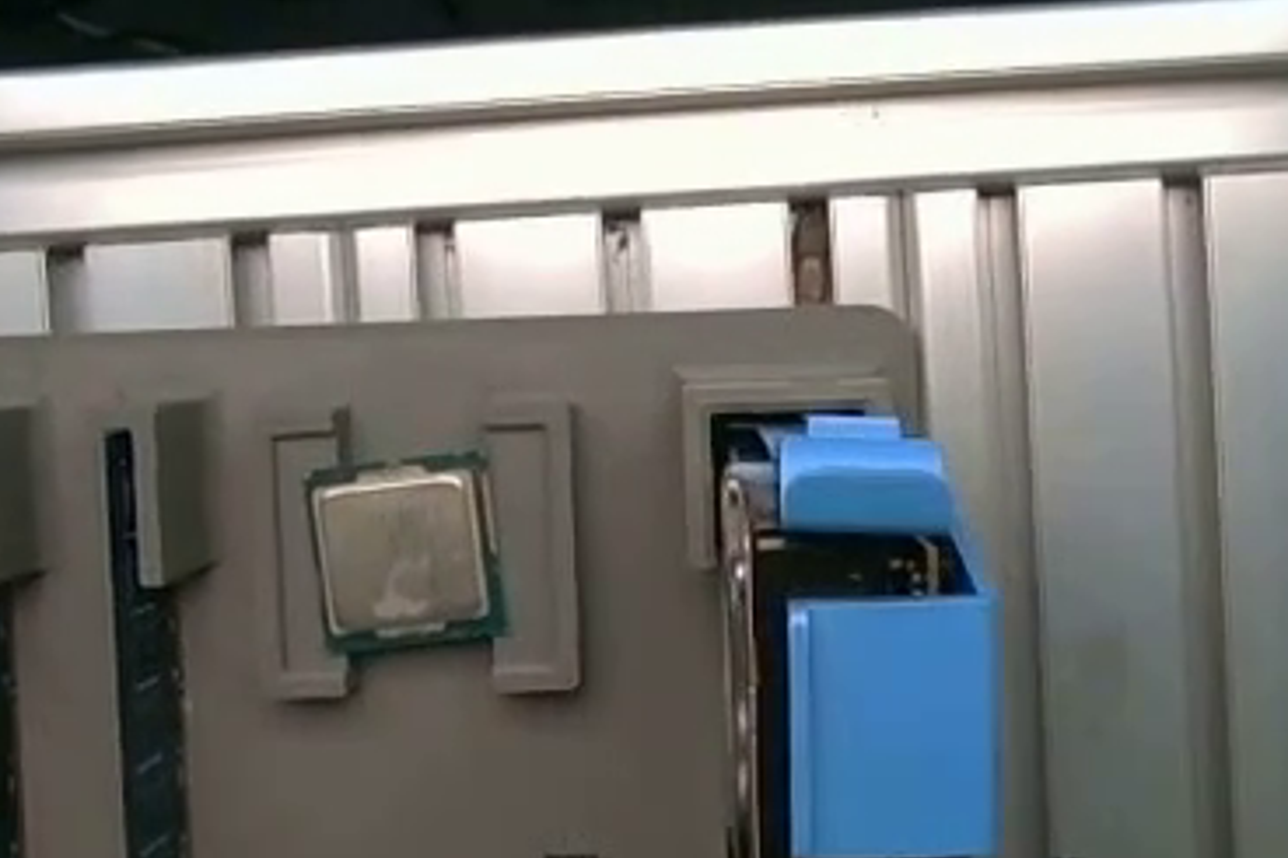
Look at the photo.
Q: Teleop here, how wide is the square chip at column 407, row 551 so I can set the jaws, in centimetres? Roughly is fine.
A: about 3 centimetres
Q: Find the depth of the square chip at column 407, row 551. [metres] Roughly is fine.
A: about 0.28 metres
